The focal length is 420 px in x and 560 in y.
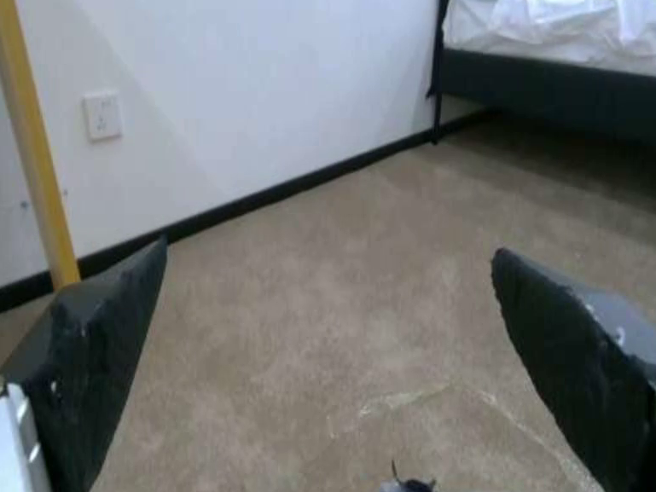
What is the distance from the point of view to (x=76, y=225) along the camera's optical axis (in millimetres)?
1096

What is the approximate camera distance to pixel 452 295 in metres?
1.114

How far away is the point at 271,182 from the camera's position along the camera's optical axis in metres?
1.497

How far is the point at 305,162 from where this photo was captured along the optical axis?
1577 mm

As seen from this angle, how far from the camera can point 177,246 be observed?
1287 mm

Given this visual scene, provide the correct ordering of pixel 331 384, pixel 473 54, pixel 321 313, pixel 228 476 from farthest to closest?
pixel 473 54, pixel 321 313, pixel 331 384, pixel 228 476

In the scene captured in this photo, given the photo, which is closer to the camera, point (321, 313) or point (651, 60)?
point (321, 313)

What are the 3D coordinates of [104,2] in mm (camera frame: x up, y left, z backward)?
(462, 566, -1028)

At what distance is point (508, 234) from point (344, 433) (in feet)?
2.788

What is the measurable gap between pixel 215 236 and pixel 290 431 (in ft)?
2.285

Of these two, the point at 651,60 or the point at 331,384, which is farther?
the point at 651,60

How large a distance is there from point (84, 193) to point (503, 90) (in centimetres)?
153.9

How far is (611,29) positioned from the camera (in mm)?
1407

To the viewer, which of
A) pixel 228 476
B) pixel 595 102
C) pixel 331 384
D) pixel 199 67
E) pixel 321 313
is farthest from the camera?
pixel 595 102

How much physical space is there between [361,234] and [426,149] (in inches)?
30.14

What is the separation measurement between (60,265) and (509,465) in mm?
822

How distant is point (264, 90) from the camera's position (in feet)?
4.590

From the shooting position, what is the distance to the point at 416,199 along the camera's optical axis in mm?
1551

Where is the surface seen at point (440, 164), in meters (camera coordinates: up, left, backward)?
(0.256, -0.472, -1.819)

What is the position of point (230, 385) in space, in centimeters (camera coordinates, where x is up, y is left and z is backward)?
(-21.8, 20.3, -85.4)

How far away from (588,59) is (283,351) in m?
1.285

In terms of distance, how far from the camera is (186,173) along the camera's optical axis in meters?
1.275

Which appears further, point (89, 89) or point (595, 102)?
point (595, 102)
